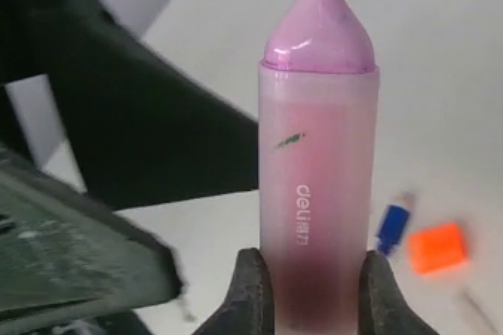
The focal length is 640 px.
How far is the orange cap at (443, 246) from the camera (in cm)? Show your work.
Actual span ≈ 3.4 cm
Edges: (409, 255), (464, 242)
Span in pixels = √((464 - 409)² + (255 - 242)²) = 57 px
Depth = focal length · actual span / span in pixels = 640 · 3.4 / 57 = 38.2 cm
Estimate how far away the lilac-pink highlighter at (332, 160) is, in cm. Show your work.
Actual span ≈ 2.3 cm
Edges: (260, 159), (372, 162)
Span in pixels = √((372 - 260)² + (162 - 159)²) = 112 px
Depth = focal length · actual span / span in pixels = 640 · 2.3 / 112 = 13.1 cm
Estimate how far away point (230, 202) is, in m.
0.507
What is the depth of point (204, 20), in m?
0.639
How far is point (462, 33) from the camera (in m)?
0.457
